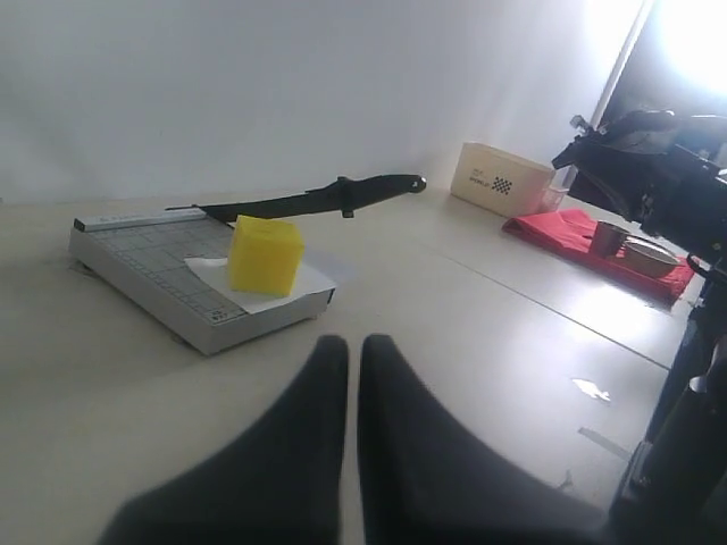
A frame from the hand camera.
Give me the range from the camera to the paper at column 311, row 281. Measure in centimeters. 62.1 centimeters
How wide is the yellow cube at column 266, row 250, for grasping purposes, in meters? 0.072 meters
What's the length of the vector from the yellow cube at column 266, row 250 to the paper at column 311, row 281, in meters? 0.093 meters
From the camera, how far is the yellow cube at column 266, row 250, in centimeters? 54.5 centimeters
